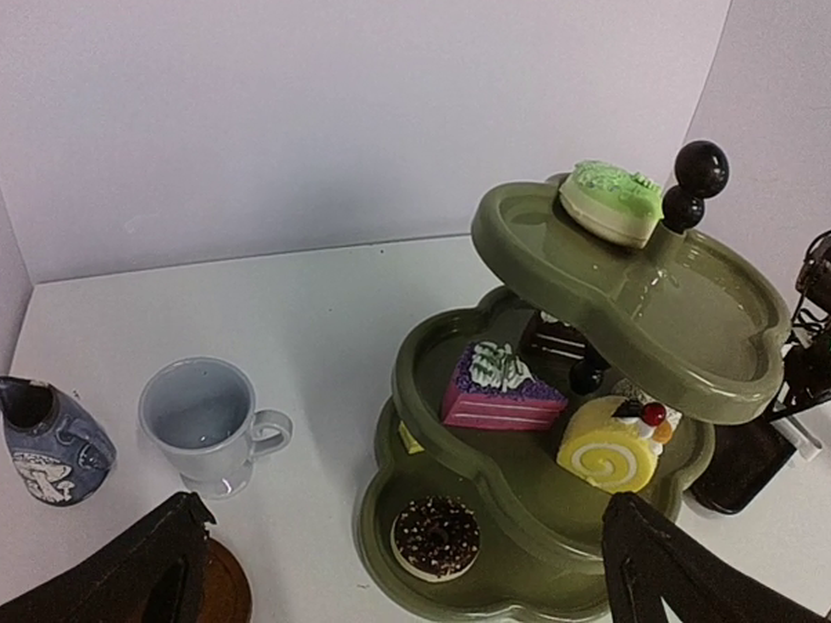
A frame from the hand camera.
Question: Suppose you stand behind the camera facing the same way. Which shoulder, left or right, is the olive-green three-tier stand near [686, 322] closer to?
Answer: right

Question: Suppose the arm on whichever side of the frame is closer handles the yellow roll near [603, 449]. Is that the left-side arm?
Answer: no

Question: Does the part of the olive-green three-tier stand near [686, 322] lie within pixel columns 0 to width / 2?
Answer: no

